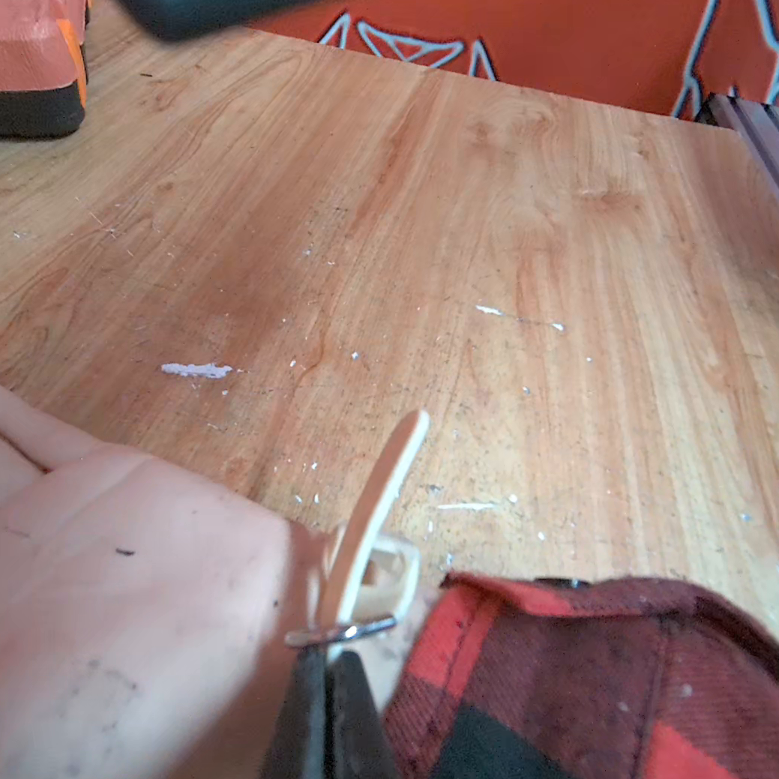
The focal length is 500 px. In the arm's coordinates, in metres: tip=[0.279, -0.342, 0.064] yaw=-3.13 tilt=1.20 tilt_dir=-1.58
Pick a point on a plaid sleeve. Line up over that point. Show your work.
Plaid sleeve: at (607, 717)
Going straight down, the gripper lands at: (317, 733)
Offset right in the image ≈ 0.052 m
Offset up in the image ≈ -0.006 m (measured parallel to the ground, though from here the point appears above the landing spot)
Image right, in the arm's axes = (cos(yaw), sin(yaw)) = (cos(-3.13), sin(-3.13)) = (-1.000, -0.012)
Image up, in the arm's axes = (-sin(yaw), cos(yaw)) = (0.012, -1.000)
Move = offset right · image right + offset up · image up = 0.052 · (-1.000, -0.012) + (-0.006) · (0.012, -1.000) = (-0.052, 0.005) m
New position = tip + move = (0.279, -0.342) + (-0.052, 0.005) = (0.227, -0.337) m
Length of the move = √((-0.052)² + 0.005²) = 0.052 m
Lined up already (within 0.02 m)? 0.052 ≥ 0.02, so no
